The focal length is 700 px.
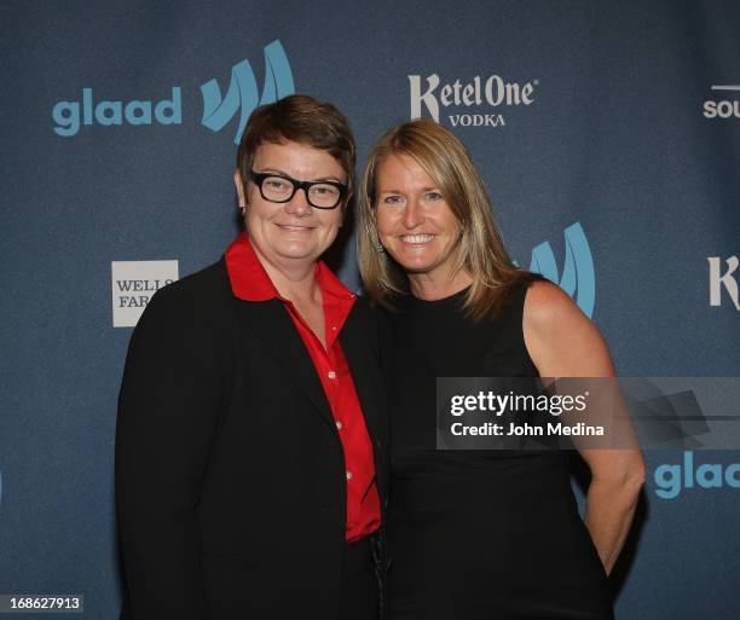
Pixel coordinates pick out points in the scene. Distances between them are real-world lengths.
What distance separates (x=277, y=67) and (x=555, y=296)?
1231 mm

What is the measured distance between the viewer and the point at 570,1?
7.36 feet

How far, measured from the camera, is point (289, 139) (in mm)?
1385

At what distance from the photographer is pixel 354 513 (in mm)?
1406

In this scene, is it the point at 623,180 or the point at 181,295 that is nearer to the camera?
the point at 181,295

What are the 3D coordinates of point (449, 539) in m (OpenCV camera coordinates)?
(0.16, 0.48, 1.46)

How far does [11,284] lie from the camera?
2.23m

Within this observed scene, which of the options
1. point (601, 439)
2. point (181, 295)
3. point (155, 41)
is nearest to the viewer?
point (181, 295)

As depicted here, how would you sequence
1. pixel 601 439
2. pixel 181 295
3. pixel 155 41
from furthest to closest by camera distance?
pixel 155 41 → pixel 601 439 → pixel 181 295

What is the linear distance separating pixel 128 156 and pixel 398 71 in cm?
90

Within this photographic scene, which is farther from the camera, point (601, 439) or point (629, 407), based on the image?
point (629, 407)

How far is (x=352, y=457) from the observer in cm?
141

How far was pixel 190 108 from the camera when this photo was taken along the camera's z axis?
2234 millimetres

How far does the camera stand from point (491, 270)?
63.0 inches

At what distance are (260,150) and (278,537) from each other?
2.45ft

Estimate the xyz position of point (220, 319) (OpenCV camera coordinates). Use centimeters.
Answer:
(-27, 2, 128)

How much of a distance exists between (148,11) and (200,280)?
1.30 m

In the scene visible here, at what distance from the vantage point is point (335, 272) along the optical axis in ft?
7.55

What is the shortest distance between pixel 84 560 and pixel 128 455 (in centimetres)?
130

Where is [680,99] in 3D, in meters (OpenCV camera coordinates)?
(1.00, -0.68, 2.26)

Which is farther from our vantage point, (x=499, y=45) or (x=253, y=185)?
(x=499, y=45)

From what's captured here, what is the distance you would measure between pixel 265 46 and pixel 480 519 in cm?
158

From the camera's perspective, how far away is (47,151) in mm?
2238
